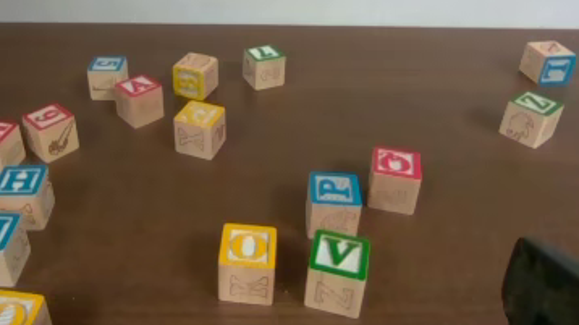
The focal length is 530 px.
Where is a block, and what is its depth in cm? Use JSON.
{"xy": [248, 241], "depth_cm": 29.0}
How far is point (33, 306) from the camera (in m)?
0.255
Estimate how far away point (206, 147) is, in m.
0.399
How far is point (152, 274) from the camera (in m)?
0.310
